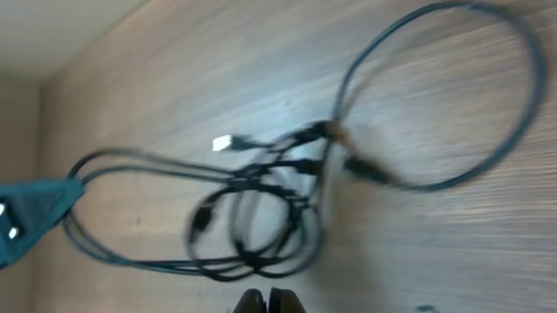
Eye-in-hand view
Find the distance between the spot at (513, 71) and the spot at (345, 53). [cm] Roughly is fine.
Best guess: 16 cm.

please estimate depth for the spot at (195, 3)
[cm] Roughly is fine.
Around 60 cm.

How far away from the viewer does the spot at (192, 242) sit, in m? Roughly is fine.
Somewhere near 0.56 m.

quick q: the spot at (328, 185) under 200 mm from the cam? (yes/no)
No

